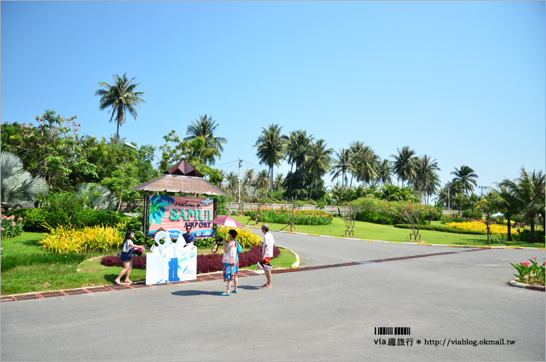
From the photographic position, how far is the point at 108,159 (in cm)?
3506

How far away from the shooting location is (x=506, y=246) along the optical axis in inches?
1000

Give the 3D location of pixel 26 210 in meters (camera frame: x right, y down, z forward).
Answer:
(-12.13, 1.46, 17.12)

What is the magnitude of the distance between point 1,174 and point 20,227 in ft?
11.5

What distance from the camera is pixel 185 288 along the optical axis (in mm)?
9484

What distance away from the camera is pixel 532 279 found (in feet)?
35.4

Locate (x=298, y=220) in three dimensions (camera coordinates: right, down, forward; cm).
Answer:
(270, 422, 3669)

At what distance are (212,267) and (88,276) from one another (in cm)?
375

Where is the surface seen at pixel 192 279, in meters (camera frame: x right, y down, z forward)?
(-2.43, 2.97, 10.52)

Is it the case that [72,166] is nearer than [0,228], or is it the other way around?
[0,228]

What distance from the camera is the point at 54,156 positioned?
1051 inches

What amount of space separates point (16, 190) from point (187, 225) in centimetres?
1009

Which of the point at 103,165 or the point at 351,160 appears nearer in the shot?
the point at 103,165

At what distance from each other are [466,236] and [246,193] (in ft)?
149

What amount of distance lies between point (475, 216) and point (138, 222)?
5322 centimetres

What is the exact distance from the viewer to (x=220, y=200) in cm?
2520

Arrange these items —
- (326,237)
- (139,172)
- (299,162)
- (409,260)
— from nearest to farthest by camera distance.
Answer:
(409,260) → (326,237) → (139,172) → (299,162)

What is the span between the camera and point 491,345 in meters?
5.52

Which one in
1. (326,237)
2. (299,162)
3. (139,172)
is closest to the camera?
(326,237)

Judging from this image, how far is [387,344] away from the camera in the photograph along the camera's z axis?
5523 mm

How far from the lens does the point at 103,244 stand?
44.0ft

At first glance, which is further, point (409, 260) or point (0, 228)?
point (409, 260)

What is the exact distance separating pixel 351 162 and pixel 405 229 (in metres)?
36.3
